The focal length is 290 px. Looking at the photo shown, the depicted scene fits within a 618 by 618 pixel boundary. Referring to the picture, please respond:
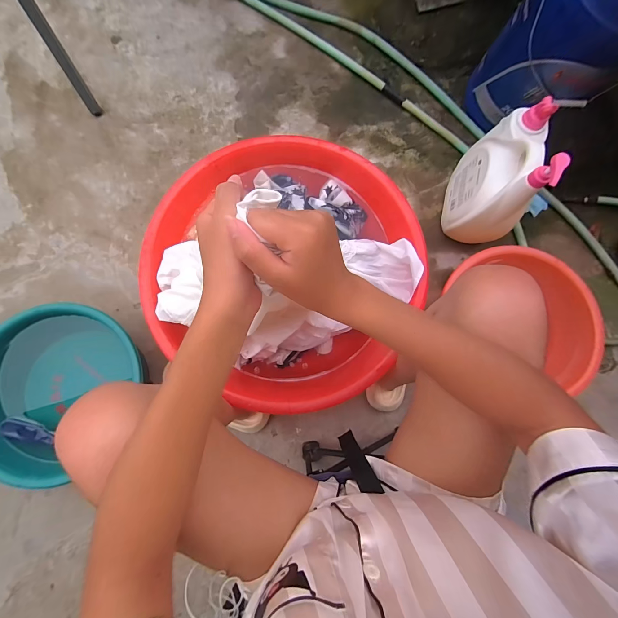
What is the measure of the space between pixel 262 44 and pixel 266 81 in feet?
0.405

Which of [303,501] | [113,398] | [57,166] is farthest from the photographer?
[57,166]

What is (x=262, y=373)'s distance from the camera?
64.7 cm

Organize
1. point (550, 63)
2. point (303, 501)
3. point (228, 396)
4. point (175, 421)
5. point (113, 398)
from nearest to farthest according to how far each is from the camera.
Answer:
point (175, 421) < point (113, 398) < point (303, 501) < point (228, 396) < point (550, 63)

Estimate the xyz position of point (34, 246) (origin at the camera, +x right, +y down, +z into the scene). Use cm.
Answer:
(-72.2, -16.4, 76.5)

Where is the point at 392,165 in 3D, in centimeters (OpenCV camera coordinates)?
(24.1, -41.7, 84.2)

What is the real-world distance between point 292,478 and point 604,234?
105.9 cm

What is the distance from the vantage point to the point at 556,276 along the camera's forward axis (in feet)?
2.211

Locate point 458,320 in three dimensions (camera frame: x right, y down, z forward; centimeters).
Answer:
(16.1, 1.3, 31.2)

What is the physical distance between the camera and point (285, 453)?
2.287ft

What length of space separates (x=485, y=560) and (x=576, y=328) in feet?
2.217

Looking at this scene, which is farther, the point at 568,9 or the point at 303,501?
the point at 568,9

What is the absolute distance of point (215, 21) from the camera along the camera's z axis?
2.918ft

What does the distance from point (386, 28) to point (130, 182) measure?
874 mm

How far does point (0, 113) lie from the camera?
82.2 centimetres

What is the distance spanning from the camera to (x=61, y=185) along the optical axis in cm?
79.1

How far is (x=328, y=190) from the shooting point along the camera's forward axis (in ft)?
2.226

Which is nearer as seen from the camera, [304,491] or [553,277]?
[304,491]

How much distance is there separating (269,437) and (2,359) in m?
0.596

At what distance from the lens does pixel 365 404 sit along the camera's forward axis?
0.720 metres

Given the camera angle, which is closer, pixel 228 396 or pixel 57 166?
pixel 228 396

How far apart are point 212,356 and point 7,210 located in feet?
3.169

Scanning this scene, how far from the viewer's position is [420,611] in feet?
0.776
